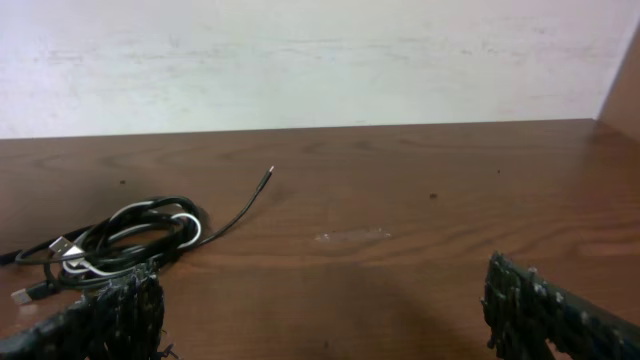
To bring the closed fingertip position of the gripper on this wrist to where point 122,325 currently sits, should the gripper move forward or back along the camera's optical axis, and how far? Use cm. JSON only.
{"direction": "back", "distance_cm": 1.8}

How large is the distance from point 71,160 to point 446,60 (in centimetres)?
64.6

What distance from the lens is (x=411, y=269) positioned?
30.5 centimetres

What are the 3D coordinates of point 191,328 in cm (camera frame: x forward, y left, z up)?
(26.4, 10.3, -12.3)

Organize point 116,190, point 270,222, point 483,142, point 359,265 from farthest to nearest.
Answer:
point 483,142, point 116,190, point 270,222, point 359,265

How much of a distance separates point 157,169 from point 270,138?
18.8cm

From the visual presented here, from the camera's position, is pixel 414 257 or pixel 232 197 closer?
pixel 414 257

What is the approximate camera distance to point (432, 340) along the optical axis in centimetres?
24.5

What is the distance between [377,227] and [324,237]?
0.060 meters

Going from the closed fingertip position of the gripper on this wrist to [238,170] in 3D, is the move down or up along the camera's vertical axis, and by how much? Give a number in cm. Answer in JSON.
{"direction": "up", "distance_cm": 4.7}

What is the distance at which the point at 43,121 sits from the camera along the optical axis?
1.913 ft

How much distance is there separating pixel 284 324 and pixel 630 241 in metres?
0.348

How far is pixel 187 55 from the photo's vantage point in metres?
0.529

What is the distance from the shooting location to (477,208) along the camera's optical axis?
376 mm

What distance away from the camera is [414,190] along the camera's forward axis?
16.28 inches

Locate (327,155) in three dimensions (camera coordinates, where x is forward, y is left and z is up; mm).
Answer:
(504, -16, 36)

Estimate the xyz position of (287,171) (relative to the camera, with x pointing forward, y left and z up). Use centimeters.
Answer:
(46.8, 4.2, 1.0)

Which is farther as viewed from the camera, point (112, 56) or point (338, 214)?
point (112, 56)

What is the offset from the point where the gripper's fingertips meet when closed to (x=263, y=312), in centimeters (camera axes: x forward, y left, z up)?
(17.9, 4.5, -7.9)

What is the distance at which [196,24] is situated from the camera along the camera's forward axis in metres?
0.505

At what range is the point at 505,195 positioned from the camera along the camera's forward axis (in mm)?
396

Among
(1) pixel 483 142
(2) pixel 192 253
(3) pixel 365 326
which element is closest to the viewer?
(3) pixel 365 326

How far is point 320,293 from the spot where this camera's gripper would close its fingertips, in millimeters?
203

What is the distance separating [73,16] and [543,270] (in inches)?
27.74

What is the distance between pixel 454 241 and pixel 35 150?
27.69 inches

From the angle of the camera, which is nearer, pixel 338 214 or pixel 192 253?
pixel 192 253

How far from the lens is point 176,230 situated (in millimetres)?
335
